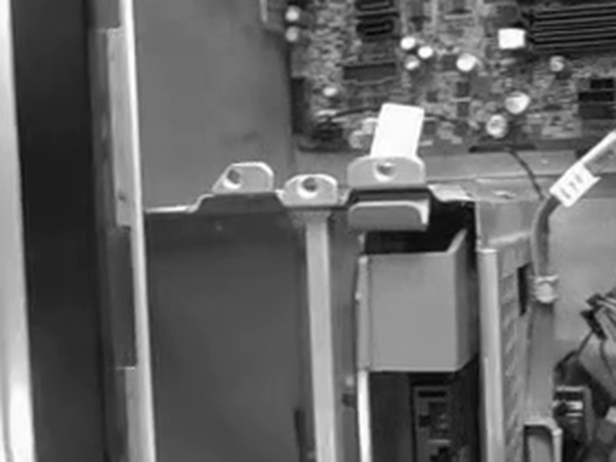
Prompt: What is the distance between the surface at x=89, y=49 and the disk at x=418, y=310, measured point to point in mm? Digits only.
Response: 94

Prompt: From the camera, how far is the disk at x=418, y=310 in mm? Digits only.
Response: 194

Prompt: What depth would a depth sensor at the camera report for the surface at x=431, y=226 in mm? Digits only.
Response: 195

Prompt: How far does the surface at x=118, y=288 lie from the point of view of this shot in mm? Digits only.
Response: 206

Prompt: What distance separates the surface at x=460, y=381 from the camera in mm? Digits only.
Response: 198

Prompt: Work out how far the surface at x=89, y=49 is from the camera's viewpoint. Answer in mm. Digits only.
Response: 204

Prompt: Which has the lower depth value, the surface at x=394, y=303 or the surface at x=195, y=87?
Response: surface at x=394, y=303

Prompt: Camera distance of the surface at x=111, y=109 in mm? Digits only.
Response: 207

